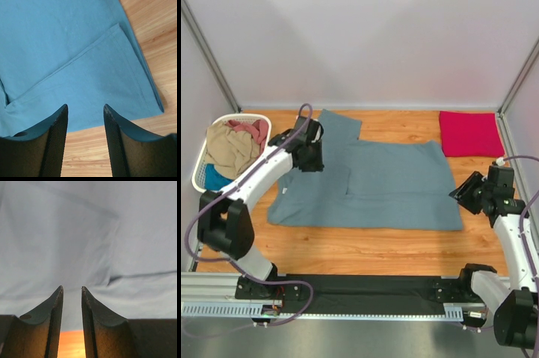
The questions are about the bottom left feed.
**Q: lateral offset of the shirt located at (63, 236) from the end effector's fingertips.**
0.6 in to the left

